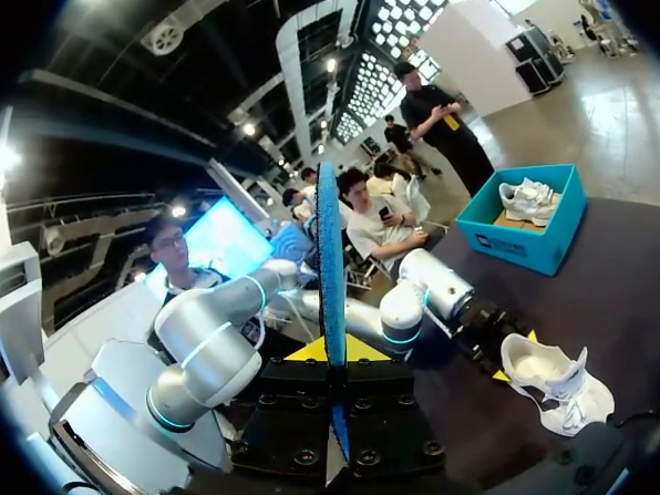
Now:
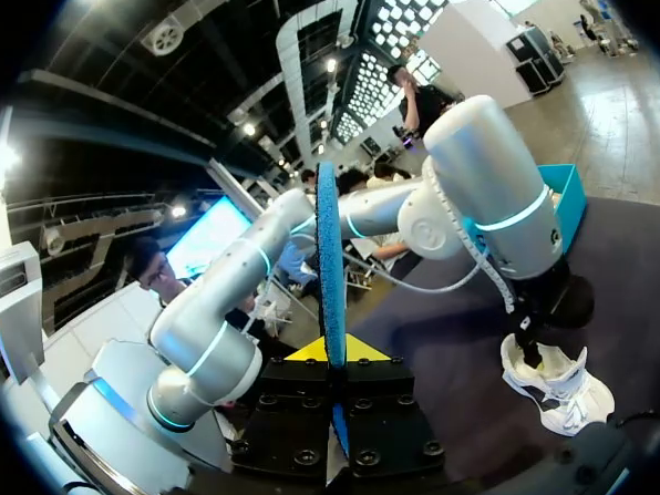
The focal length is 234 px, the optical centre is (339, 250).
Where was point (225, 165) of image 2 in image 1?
[224, 165]
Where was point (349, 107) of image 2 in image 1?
[349, 107]
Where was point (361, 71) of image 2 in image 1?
[361, 71]
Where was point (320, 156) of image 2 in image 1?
[320, 156]
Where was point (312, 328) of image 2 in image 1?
[313, 327]
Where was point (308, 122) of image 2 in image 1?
[308, 122]
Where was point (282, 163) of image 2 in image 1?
[282, 163]
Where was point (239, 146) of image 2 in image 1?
[239, 146]
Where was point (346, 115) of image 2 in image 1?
[345, 115]
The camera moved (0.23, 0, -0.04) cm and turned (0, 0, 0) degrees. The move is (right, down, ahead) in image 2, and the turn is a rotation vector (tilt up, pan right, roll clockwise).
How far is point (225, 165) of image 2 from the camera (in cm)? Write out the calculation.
Match in image 1: (224, 165)
Lens distortion: too large to triangulate
Depth: about 597.6 cm
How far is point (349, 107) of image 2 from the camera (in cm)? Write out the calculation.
Match in image 1: (349, 107)
Lens distortion: too large to triangulate
Depth: about 636.5 cm
